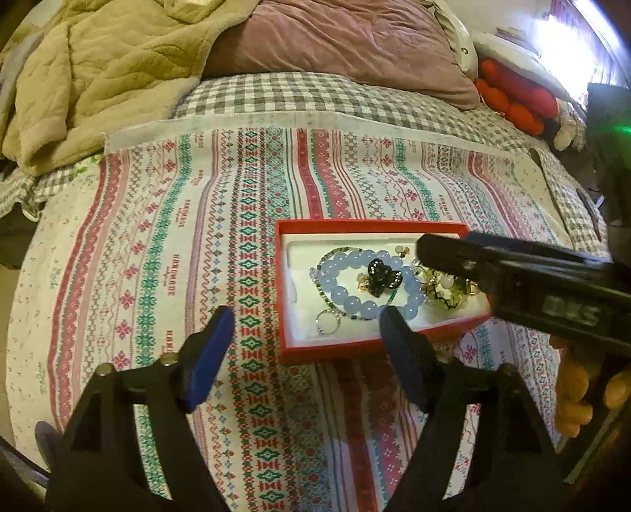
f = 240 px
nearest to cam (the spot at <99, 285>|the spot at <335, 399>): spot at <335, 399>
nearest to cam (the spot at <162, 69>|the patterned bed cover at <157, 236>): patterned bed cover at <157, 236>
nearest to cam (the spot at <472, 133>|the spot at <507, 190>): spot at <507, 190>
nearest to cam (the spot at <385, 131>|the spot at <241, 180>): spot at <241, 180>
